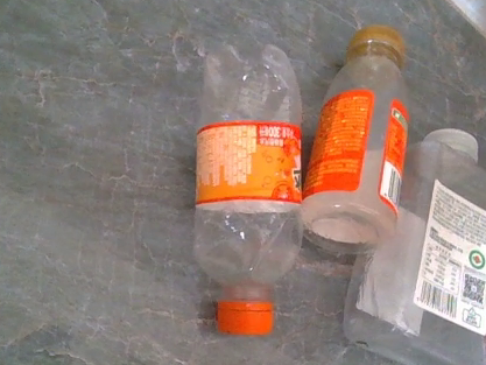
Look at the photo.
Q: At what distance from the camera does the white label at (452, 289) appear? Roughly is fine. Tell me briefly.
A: Around 11 inches.
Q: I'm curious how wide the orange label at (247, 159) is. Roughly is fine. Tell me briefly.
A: Close to 2 inches.
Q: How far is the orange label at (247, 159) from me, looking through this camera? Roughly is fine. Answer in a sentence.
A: It's roughly 9 inches from the lens.
